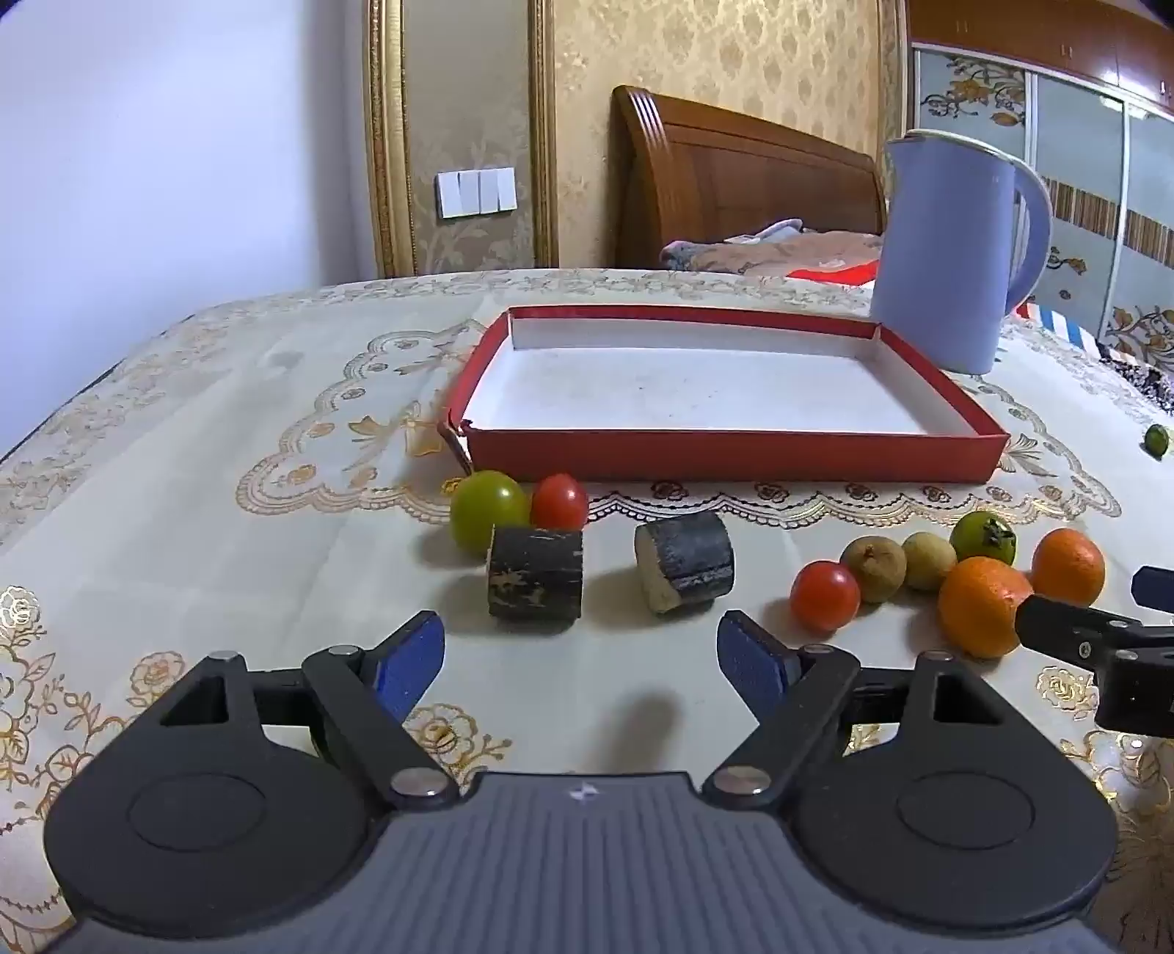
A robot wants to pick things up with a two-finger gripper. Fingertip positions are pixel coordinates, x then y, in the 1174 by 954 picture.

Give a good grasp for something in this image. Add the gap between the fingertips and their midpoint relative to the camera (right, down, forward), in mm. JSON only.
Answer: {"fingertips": [[606, 552], [759, 587]], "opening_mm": 63, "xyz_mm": [40, 32, 213]}

